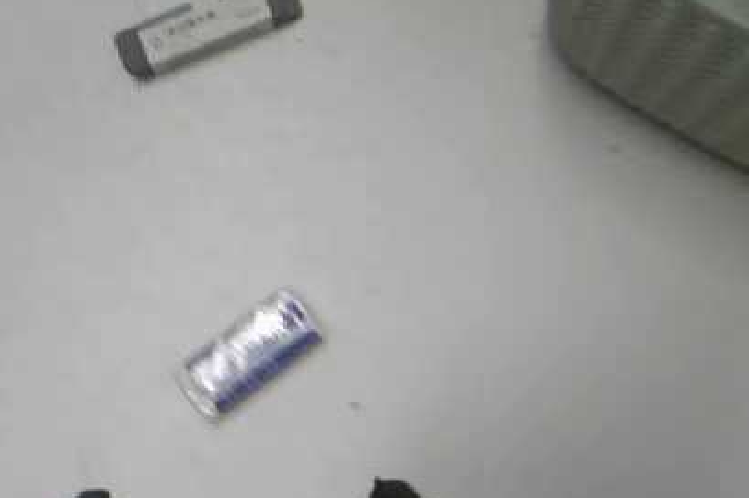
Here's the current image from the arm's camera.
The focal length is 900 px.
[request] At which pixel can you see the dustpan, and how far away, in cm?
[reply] Can't see any dustpan
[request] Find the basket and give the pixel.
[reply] x=691, y=56
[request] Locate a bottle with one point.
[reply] Not visible
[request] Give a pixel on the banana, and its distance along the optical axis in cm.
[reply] Not in frame
